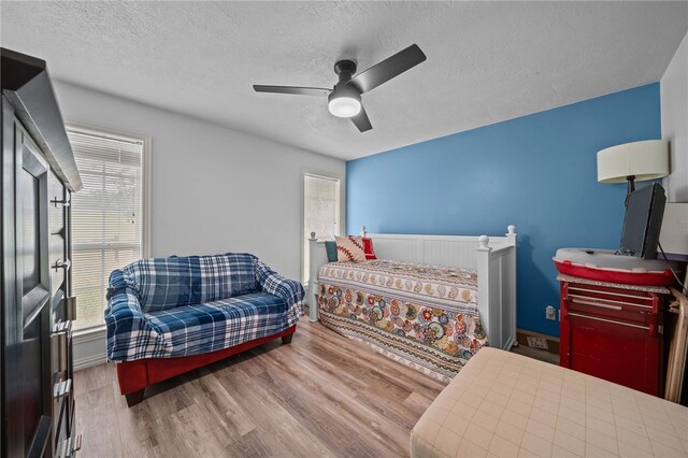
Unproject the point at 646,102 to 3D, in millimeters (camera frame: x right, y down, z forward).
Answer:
(2516, -1050, 2180)

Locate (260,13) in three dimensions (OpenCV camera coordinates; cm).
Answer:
(-47, -123, 149)

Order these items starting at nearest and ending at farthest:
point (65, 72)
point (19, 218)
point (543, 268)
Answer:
1. point (19, 218)
2. point (65, 72)
3. point (543, 268)

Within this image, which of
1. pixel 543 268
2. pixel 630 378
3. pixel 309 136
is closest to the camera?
pixel 630 378

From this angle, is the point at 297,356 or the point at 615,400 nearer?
the point at 615,400

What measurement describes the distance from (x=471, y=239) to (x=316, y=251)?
6.17ft

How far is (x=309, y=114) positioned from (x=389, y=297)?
206 centimetres

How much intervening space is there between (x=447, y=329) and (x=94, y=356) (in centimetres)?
308

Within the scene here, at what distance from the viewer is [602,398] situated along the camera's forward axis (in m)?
0.95

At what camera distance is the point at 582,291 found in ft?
5.66

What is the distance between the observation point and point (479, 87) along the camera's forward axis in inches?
88.8

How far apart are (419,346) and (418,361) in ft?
0.40

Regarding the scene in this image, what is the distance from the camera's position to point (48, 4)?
144 centimetres

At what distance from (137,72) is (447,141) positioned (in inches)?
128

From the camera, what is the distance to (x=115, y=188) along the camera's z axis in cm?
245

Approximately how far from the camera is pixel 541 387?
1.02 meters

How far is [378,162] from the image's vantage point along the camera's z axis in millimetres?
4199

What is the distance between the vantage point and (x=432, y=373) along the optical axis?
2176 mm

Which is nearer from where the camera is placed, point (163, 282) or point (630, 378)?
point (630, 378)

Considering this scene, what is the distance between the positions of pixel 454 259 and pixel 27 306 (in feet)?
11.1

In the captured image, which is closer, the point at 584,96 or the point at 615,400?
the point at 615,400

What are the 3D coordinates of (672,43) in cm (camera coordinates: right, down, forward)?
(214, -121, 171)

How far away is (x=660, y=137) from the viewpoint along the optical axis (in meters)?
2.12
